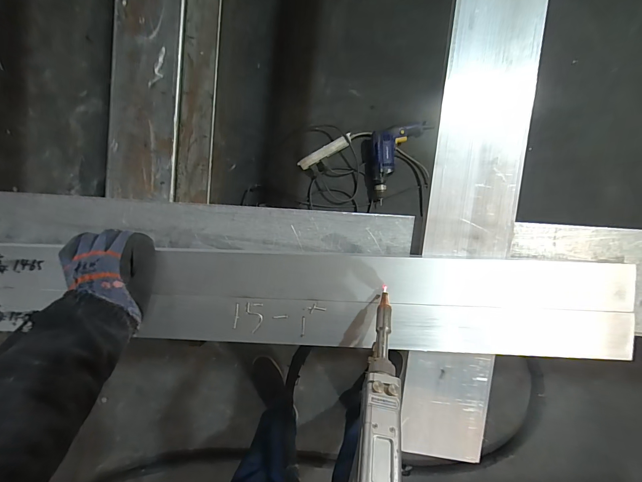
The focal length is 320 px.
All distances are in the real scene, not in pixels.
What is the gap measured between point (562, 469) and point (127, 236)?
4.920 ft

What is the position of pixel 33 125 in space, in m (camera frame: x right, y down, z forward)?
(-0.990, -0.397, 1.109)

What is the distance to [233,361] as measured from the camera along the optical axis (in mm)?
1146

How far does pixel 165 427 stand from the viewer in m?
1.175

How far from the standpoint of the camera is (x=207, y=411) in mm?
1171

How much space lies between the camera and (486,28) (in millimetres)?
429

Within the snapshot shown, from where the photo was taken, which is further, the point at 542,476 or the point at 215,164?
the point at 542,476

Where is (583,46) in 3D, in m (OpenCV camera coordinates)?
(0.826, -0.611, 1.012)

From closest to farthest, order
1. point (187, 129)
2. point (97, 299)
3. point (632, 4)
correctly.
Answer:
point (97, 299) < point (187, 129) < point (632, 4)

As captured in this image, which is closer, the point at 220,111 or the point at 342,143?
the point at 220,111

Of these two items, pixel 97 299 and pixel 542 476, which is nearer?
pixel 97 299

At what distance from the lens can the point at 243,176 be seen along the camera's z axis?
3.604 ft

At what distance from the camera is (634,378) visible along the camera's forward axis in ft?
3.477

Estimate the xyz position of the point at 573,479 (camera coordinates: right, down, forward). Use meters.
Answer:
(0.862, 0.814, 1.101)

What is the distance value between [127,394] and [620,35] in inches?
81.19

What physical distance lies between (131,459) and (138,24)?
4.444ft

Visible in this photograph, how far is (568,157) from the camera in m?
1.014

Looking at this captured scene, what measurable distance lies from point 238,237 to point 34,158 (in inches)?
43.62

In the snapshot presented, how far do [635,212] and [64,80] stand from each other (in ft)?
6.510

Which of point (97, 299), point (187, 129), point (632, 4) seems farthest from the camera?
point (632, 4)

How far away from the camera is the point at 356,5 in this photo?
103.4cm

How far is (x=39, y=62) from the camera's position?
3.545 feet

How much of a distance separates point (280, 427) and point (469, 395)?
0.585 meters
